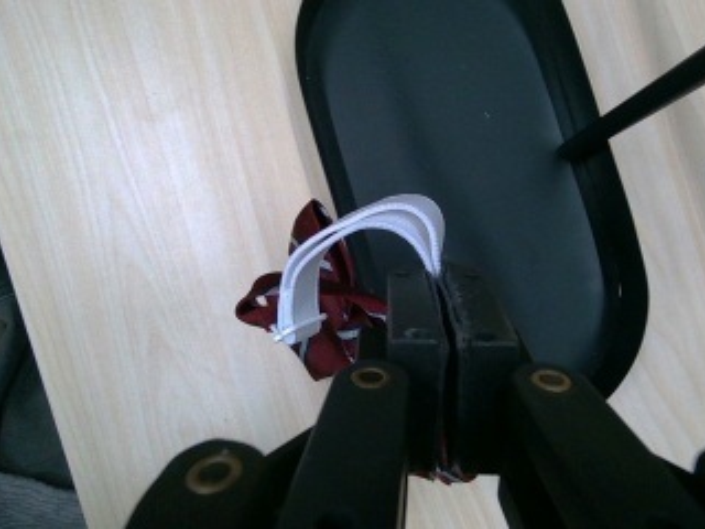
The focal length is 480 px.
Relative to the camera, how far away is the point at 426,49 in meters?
0.288

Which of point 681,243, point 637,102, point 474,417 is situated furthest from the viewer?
point 681,243

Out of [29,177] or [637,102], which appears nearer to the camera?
[637,102]

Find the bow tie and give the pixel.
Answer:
[313,303]

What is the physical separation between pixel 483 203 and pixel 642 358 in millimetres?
136

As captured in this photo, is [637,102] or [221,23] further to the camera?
[221,23]

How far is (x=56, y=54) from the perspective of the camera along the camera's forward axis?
29.9 centimetres

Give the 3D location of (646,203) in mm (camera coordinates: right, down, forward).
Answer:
(182, -38, 284)

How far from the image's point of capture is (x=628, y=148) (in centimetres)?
28.5

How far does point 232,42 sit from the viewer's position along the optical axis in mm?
295

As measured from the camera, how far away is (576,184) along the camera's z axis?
0.282m

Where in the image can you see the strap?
(391, 219)

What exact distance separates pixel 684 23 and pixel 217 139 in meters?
0.300

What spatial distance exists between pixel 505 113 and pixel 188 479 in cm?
28.1

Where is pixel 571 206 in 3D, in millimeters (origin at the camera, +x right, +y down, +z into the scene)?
(133, -36, 282)

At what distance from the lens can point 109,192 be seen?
0.295 meters

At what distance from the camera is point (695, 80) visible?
163 mm

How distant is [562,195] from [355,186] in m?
0.126

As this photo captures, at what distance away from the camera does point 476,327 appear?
0.079m
